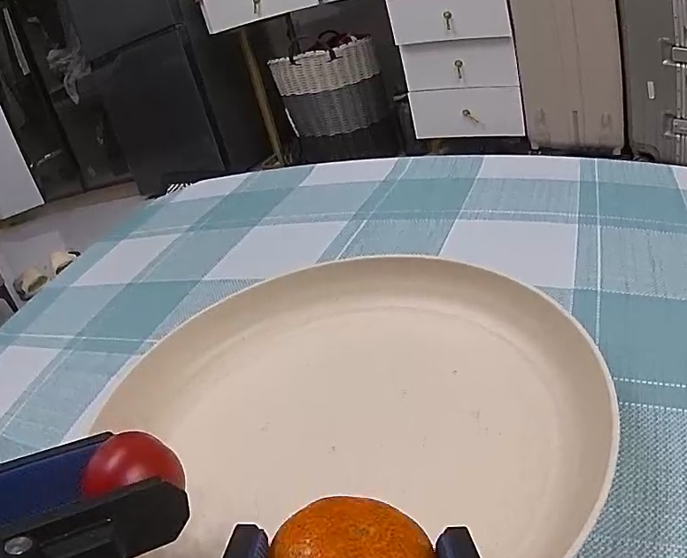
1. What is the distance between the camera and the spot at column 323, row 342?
Looks like 25.8 cm.
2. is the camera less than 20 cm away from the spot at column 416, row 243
No
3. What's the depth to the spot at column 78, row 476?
14.9 cm.
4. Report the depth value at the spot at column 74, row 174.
Roughly 269.2 cm from the viewpoint.
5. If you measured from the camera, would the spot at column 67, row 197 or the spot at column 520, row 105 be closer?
The spot at column 520, row 105 is nearer the lens.
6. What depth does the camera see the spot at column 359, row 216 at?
The spot at column 359, row 216 sits about 39.4 cm away.
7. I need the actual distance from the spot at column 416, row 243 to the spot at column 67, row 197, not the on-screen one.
About 296.7 cm.
